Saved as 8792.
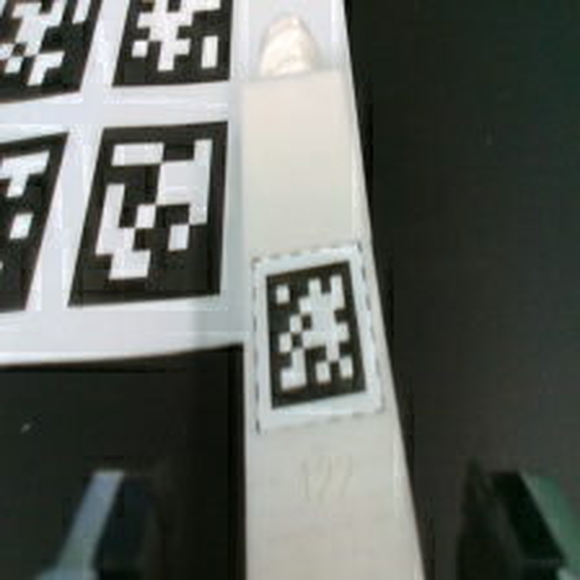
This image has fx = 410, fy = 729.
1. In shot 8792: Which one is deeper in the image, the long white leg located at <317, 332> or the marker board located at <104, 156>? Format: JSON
{"value": "marker board"}
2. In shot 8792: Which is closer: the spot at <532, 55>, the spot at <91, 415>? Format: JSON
{"value": "spot at <91, 415>"}
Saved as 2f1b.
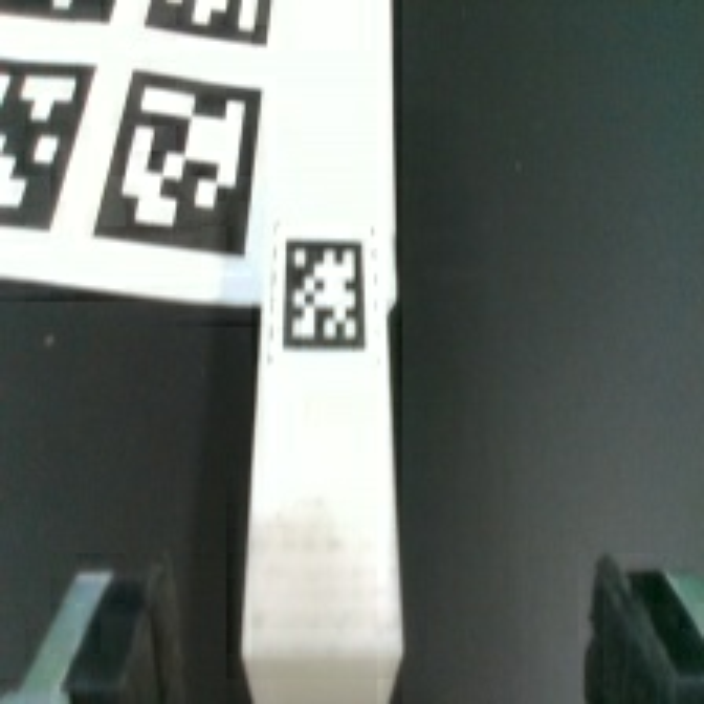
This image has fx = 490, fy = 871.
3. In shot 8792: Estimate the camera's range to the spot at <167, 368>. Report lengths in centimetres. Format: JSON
{"value_cm": 12.2}
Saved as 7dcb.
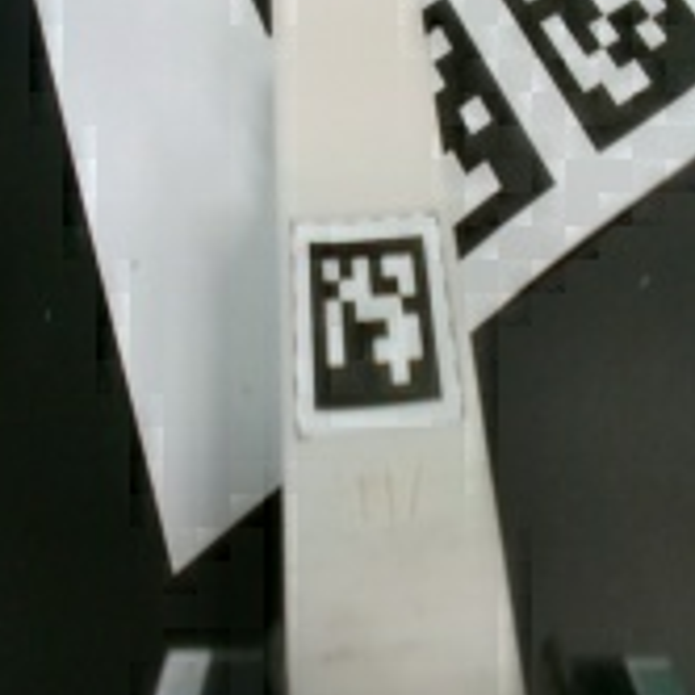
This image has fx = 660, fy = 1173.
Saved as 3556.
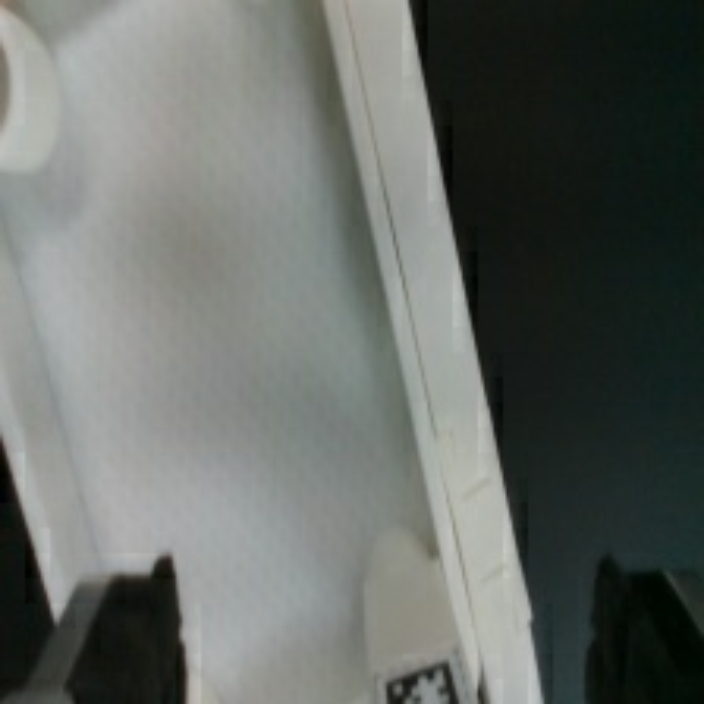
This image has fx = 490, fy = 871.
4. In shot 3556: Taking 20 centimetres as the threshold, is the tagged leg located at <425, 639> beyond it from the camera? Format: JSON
{"value": false}
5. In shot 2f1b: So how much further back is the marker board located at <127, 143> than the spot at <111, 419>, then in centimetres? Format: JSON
{"value_cm": 3.5}
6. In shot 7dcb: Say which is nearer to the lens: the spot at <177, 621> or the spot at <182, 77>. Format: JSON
{"value": "spot at <177, 621>"}
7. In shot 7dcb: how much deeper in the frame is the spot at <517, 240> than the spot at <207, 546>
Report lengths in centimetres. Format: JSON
{"value_cm": 2.8}
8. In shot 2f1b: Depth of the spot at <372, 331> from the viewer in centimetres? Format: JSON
{"value_cm": 12.1}
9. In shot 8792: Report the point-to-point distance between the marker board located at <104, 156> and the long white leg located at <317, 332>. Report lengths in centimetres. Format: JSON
{"value_cm": 10.6}
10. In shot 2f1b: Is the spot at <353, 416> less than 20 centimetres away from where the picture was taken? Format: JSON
{"value": true}
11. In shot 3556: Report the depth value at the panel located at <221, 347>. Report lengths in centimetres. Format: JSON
{"value_cm": 20.8}
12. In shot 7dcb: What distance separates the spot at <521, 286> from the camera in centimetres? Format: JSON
{"value_cm": 14.8}
